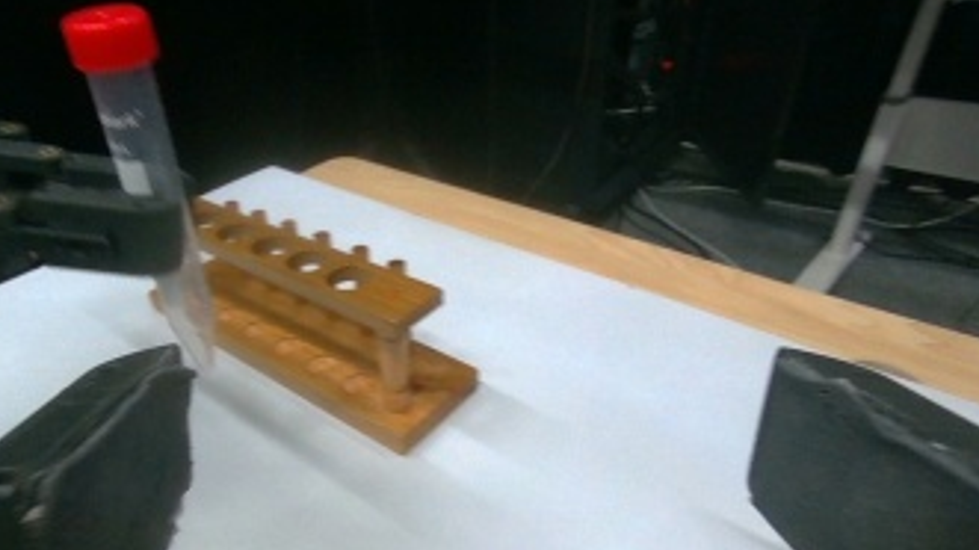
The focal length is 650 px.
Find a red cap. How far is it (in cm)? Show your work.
Location: (110, 39)
Opposite edges: (68, 45), (153, 31)
Size in pixels = sqrt((153 - 68)^2 + (45 - 31)^2) = 86 px
Actual size: about 2.2 cm
Distance from the camera = focal length * actual size / size in pixels = 650 * 2.2 / 86 = 16.6 cm
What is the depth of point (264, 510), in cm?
31.4
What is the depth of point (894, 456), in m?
0.07
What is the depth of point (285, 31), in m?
1.49
